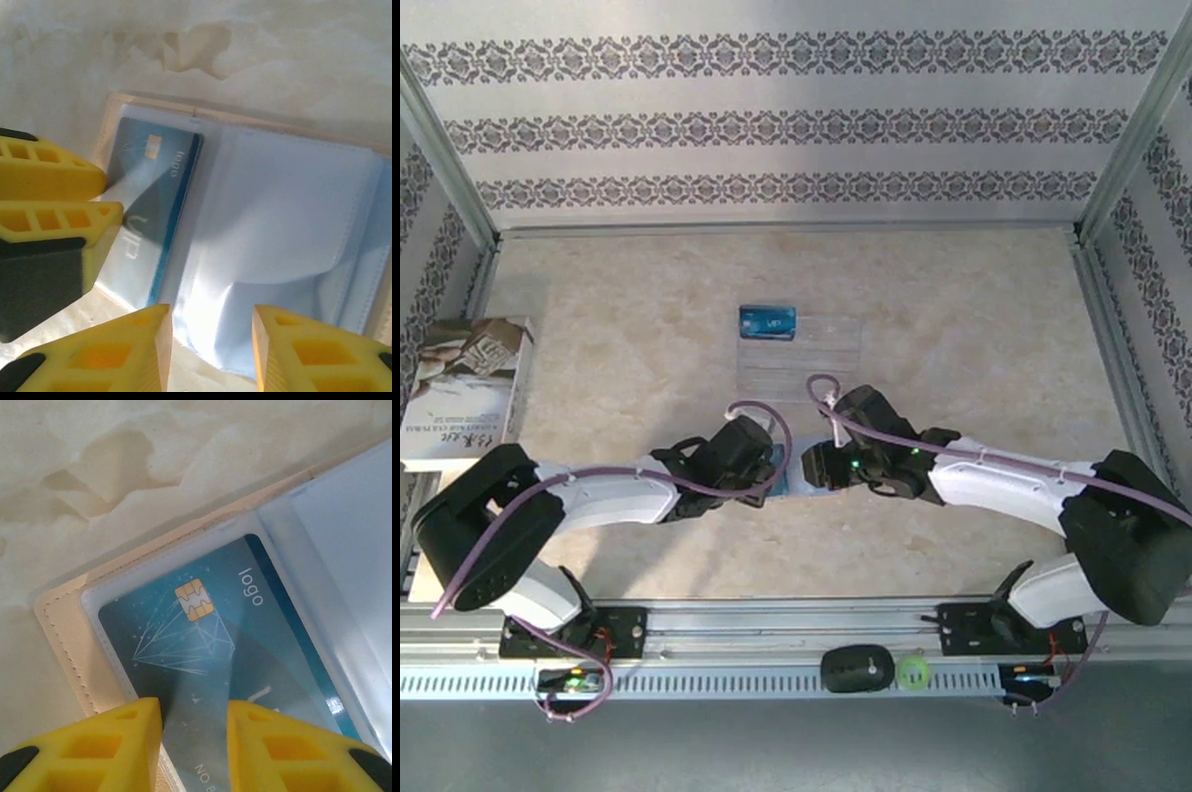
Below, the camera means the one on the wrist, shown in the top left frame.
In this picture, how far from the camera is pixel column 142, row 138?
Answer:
About 16.1 cm.
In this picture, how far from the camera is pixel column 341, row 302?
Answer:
About 11.2 cm.
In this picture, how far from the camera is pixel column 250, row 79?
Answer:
About 14.7 cm.
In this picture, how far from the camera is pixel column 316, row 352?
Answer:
About 7.0 cm.
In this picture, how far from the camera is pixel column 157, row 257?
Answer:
About 15.3 cm.
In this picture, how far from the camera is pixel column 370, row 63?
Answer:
About 12.3 cm.
